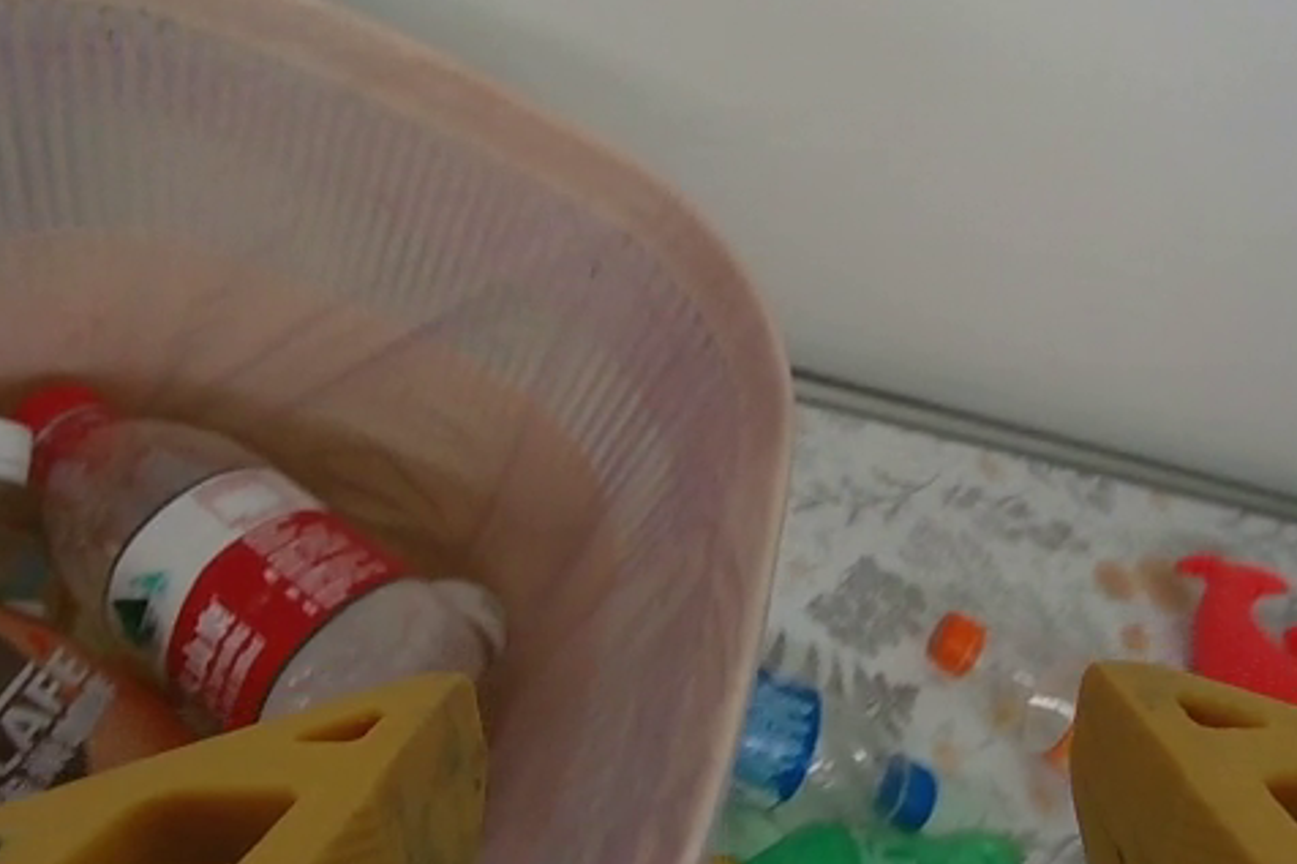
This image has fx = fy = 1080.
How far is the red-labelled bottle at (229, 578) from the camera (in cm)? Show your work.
Physical span ≈ 6.1 cm
Endpoints: (169, 681), (288, 479)
Apparent span = √((288 - 169)² + (681 - 479)²) = 234 px
Distance = focal length · physical span / apparent span = 1080 · 6.1 / 234 = 28.2 cm
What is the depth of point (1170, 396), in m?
0.746
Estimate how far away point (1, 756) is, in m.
0.233
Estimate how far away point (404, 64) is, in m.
0.283
